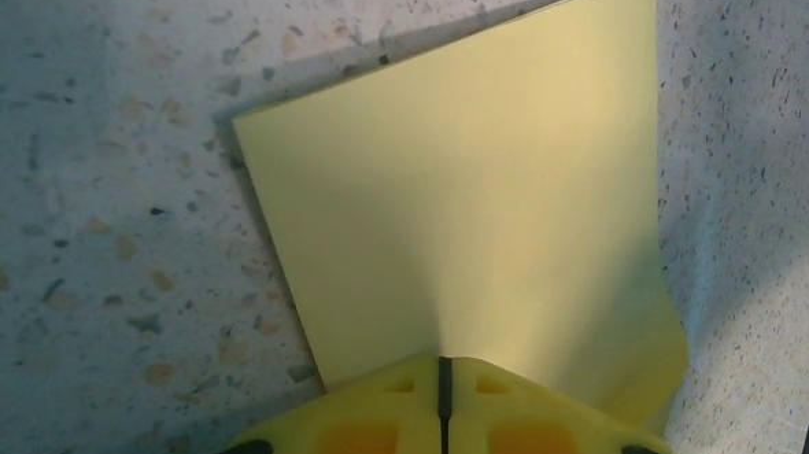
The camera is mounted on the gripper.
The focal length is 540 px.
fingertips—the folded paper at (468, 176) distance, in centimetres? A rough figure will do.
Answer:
4 cm
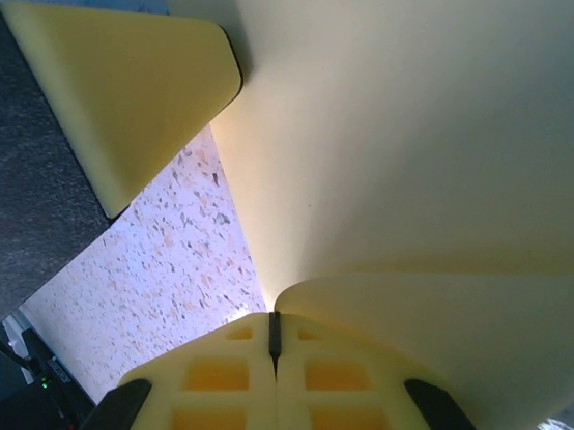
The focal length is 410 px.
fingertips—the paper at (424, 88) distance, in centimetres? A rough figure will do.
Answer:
6 cm
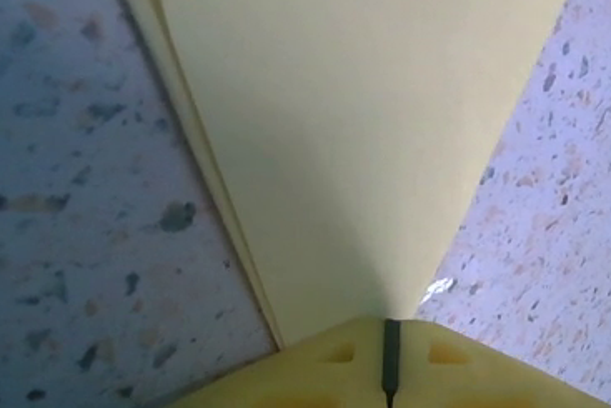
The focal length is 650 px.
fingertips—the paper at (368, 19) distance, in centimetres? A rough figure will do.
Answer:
5 cm
